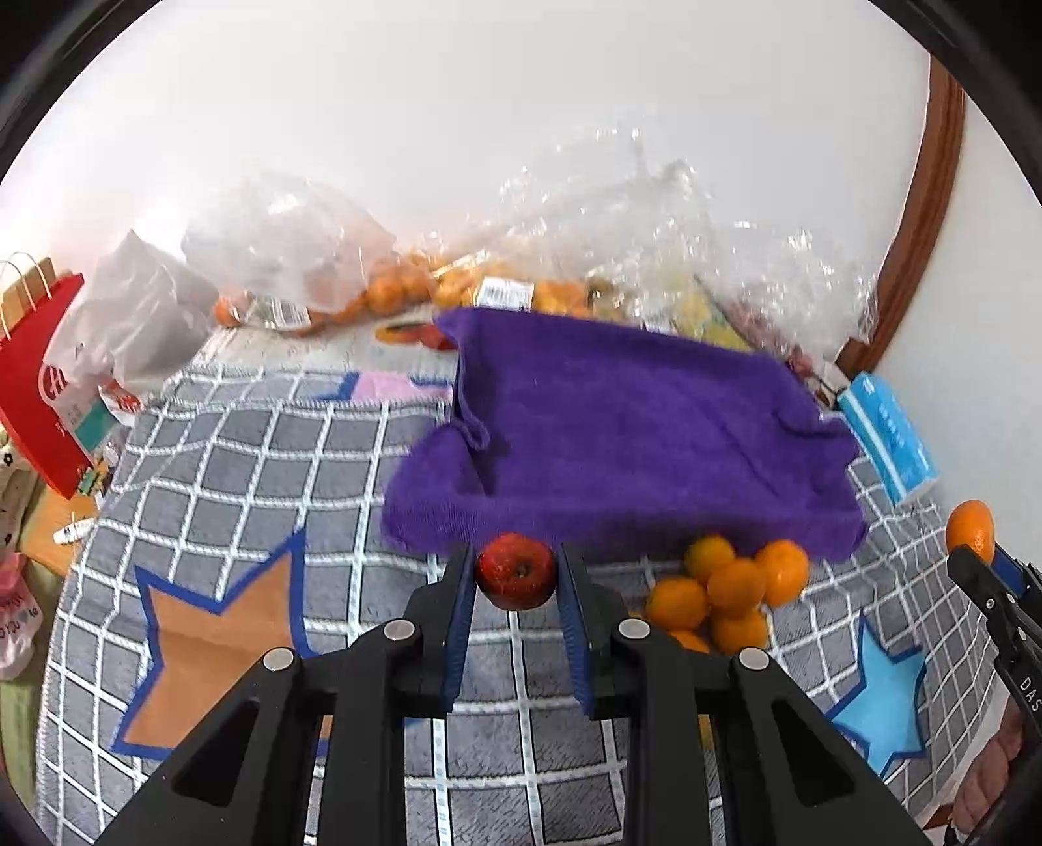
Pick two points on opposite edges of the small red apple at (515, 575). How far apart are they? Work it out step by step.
True span ≈ 2.3 cm
Opposite edges: (513, 610), (518, 534)
Span in pixels = sqrt((518 - 513)^2 + (610 - 534)^2) = 76 px
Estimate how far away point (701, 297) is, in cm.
37.9
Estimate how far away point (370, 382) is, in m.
0.301
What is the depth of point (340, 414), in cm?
27.4
